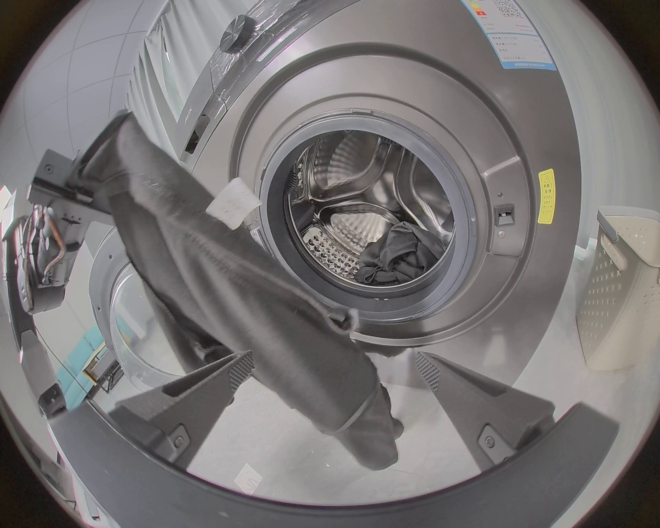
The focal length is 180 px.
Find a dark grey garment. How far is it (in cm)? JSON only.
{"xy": [406, 252], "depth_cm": 34.6}
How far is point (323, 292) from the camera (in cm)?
36.5
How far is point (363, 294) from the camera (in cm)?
37.6
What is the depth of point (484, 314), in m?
0.20
